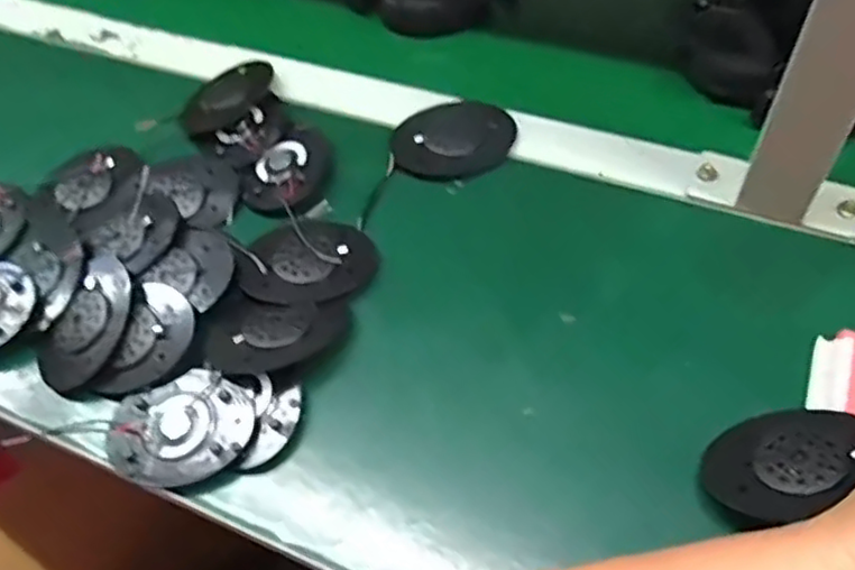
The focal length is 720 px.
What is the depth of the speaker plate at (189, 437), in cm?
40.6
